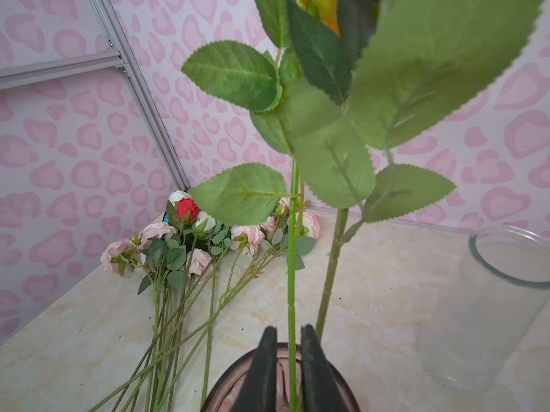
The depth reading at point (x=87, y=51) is 599 mm.
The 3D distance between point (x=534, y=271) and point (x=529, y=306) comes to 27 mm.
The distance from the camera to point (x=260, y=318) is 407 mm.
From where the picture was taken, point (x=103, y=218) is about 680 mm away.
